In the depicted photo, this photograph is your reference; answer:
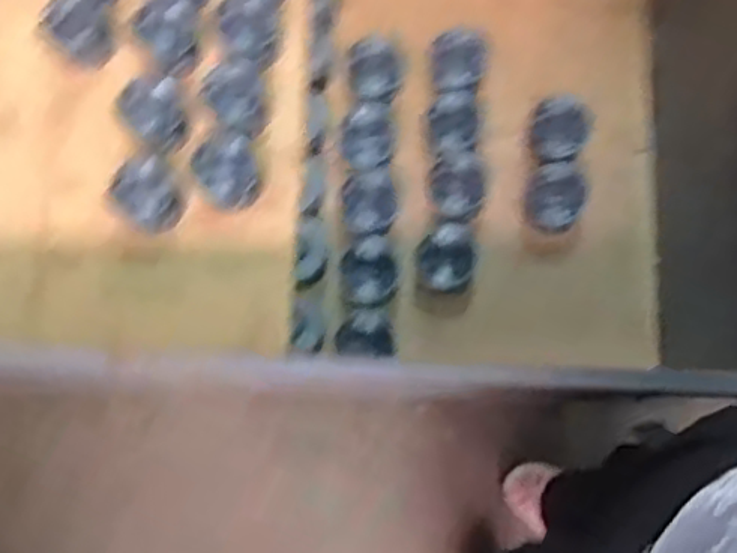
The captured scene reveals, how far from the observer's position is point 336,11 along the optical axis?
1.292 metres

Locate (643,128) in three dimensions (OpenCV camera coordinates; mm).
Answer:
(403, -217, 1270)

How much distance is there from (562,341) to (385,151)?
369mm

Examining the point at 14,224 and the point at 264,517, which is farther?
the point at 264,517

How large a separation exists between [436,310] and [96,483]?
592 millimetres

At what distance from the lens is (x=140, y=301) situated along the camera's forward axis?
1.141 meters

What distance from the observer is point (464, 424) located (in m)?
1.392

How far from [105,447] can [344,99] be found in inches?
25.09

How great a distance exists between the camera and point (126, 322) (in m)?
1.117

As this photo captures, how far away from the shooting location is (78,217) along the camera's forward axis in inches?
46.47

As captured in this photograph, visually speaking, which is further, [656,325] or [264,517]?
[264,517]

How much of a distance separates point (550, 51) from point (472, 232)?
31.3 centimetres

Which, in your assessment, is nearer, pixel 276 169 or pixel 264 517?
pixel 276 169

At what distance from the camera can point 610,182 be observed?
124.9 centimetres

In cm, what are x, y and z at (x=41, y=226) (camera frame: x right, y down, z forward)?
(-43.5, -6.7, 116.3)

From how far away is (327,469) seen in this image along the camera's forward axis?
141.4 cm

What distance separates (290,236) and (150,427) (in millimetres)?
393

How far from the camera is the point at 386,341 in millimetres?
1197

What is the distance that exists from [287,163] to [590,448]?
1.858 feet

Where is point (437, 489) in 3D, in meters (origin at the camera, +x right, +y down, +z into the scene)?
(0.115, 0.352, 1.441)

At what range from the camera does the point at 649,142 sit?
4.159 ft
